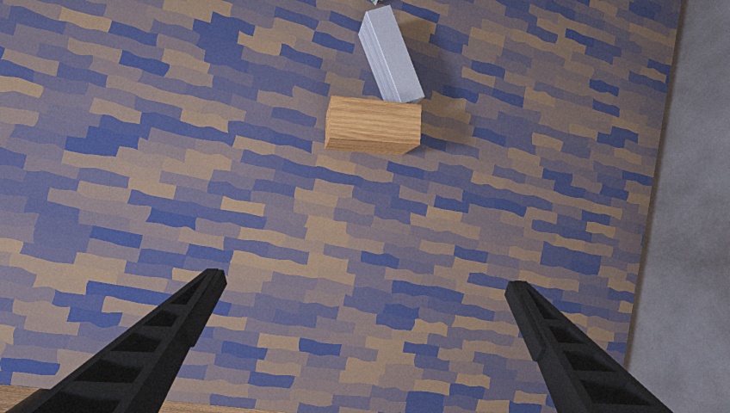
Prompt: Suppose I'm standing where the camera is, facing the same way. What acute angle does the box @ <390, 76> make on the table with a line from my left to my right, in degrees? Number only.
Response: 68

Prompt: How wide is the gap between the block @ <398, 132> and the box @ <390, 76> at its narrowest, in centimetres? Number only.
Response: 0.4

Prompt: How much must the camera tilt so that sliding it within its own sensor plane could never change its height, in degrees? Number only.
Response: 11

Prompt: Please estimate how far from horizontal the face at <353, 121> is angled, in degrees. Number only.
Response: 0

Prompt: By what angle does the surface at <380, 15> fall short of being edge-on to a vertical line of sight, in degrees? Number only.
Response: 90

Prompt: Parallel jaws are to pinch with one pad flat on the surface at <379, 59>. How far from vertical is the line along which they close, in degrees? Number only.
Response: 89

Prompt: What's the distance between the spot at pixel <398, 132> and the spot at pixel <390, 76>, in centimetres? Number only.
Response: 7.5

